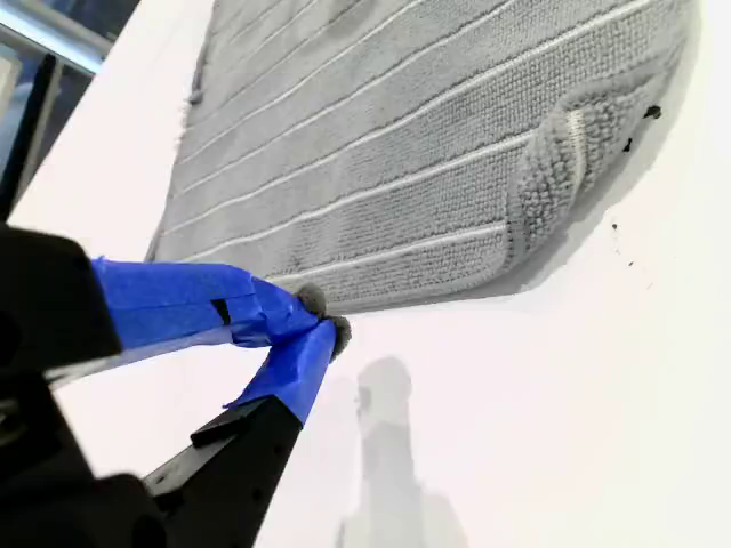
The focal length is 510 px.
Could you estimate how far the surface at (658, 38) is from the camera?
11.5 cm
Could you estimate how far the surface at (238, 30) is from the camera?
32.4 cm
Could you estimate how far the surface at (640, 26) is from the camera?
12.0 cm
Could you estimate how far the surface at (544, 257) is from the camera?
13.1 cm
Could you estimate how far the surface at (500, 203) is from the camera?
13.8 cm
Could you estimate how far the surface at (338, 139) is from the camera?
20.3 cm
